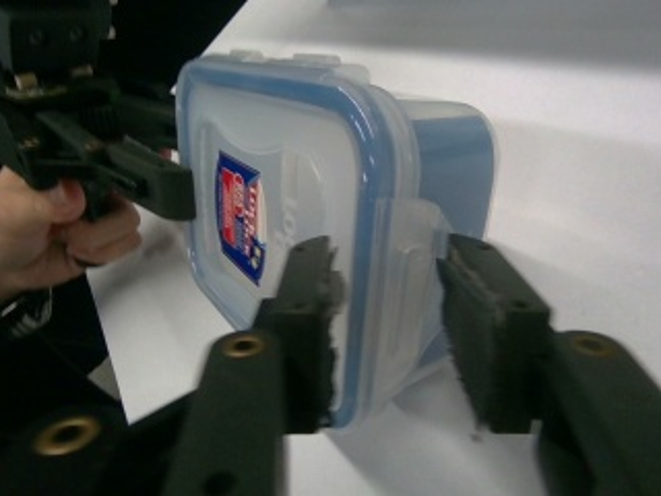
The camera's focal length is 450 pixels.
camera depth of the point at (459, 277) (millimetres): 86
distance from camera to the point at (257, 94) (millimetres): 123
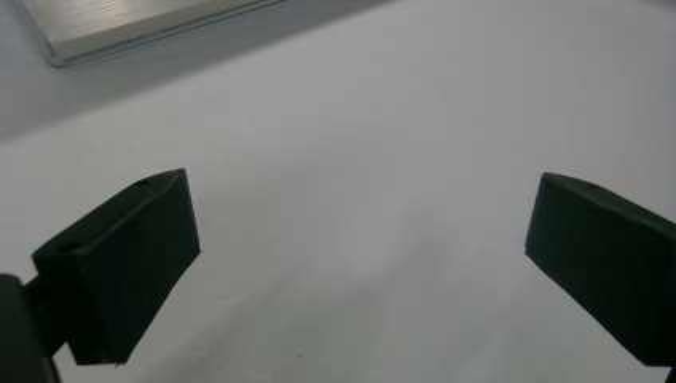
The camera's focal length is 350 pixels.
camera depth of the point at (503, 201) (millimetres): 164
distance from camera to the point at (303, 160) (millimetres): 169
